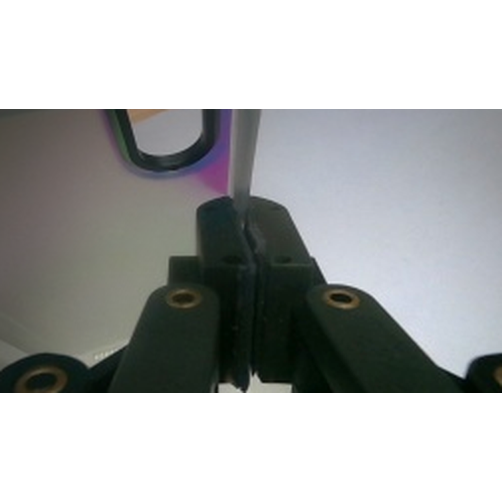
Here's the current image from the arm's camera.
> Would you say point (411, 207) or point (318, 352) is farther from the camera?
Point (411, 207).
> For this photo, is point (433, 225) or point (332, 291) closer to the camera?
Point (332, 291).
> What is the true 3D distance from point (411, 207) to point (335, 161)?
About 59 mm.
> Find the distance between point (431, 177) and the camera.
About 315 mm.
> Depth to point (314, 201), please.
About 294 mm.
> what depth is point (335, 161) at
About 312 mm.
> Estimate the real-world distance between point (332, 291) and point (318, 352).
About 14 mm.
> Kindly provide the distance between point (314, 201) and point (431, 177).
About 88 mm.
